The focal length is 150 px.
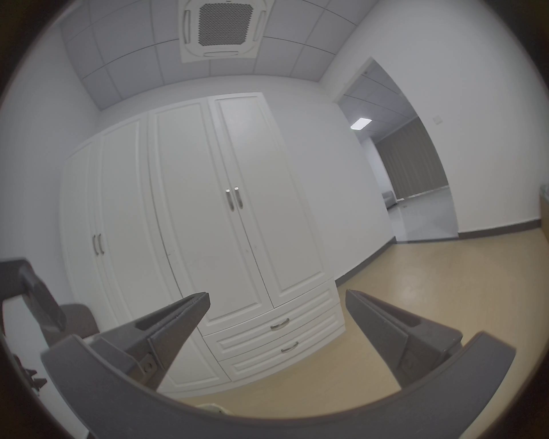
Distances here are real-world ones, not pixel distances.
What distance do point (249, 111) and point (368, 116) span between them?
4501mm

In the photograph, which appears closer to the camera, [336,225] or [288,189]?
[288,189]

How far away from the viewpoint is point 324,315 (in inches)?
30.59

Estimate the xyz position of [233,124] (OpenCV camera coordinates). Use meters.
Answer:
(-0.244, -0.569, 0.769)

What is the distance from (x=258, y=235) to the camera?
28.87 inches

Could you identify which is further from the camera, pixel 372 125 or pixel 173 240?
pixel 372 125

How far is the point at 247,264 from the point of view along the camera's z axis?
2.287 feet

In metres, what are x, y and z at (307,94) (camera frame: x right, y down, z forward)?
(0.502, -1.882, 1.777)

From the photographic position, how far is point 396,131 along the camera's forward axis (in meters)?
3.998

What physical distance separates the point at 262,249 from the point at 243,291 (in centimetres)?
23.1

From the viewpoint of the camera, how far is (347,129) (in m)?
1.901

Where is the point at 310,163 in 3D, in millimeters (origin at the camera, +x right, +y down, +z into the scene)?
(407, -629, 1555)

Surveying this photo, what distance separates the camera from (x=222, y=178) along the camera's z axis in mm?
715

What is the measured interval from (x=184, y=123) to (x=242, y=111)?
36.3 cm

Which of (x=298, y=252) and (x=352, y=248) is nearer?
(x=298, y=252)

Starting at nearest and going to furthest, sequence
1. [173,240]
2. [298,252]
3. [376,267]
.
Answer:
[173,240], [298,252], [376,267]

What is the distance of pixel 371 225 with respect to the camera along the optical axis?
1.732 m

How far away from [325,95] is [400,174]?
4347 millimetres

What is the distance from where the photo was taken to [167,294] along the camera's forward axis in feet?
1.836

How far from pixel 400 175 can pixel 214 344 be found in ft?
21.092

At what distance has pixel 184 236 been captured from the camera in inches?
24.65

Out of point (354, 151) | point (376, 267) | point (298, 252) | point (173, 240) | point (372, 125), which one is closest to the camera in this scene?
point (173, 240)

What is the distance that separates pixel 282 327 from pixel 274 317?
79 millimetres
